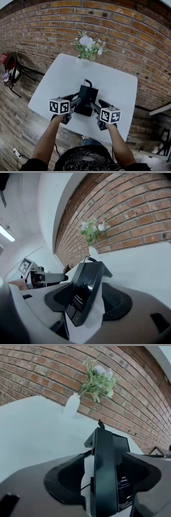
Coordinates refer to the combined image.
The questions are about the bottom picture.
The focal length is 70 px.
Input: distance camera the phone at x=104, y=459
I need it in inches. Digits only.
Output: 5.3
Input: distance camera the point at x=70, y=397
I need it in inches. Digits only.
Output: 12.0
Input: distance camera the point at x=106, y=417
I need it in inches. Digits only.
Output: 18.9
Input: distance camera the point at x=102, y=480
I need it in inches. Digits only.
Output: 4.4
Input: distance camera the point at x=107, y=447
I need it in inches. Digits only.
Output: 5.9
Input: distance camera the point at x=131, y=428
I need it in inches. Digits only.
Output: 20.9
